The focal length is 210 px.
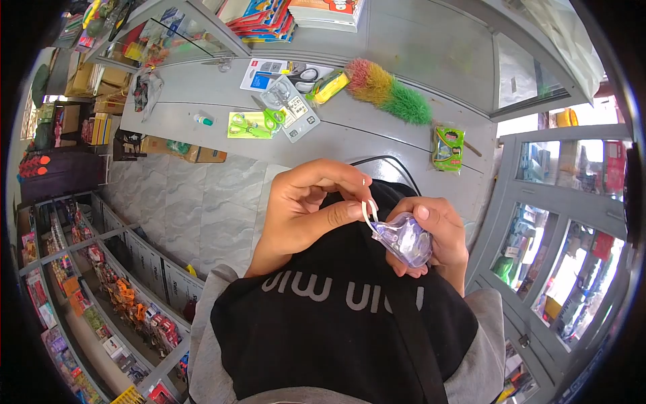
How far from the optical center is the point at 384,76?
0.399m

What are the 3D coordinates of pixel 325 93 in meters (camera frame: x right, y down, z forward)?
(0.001, -0.222, 0.406)

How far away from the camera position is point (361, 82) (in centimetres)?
40.8

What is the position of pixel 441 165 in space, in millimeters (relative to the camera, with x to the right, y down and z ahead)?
(281, -75, 439)

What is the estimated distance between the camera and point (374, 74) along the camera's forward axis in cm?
39.7

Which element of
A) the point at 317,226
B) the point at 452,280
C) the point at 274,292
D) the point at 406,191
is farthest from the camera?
the point at 406,191

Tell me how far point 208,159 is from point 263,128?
2.985 feet

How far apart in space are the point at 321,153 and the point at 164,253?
2116 mm

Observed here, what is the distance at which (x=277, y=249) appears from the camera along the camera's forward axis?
0.574 ft

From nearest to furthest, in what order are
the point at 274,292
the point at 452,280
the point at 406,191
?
the point at 274,292 → the point at 452,280 → the point at 406,191

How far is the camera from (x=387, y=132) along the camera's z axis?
47.2 cm

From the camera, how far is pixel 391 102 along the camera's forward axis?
429mm

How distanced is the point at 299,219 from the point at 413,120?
403mm

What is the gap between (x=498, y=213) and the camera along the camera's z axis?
100.1 cm

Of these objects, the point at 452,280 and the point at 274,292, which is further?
the point at 452,280

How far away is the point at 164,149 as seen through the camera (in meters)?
1.005

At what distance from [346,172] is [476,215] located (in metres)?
0.538

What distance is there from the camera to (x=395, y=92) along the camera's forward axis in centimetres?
41.3

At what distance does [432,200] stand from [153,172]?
2452mm

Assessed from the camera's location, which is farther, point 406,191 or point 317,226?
point 406,191

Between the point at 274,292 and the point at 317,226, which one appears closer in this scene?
the point at 317,226

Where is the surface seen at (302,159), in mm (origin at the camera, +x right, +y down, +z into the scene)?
(-58, -94, 521)

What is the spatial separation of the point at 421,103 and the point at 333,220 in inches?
16.36
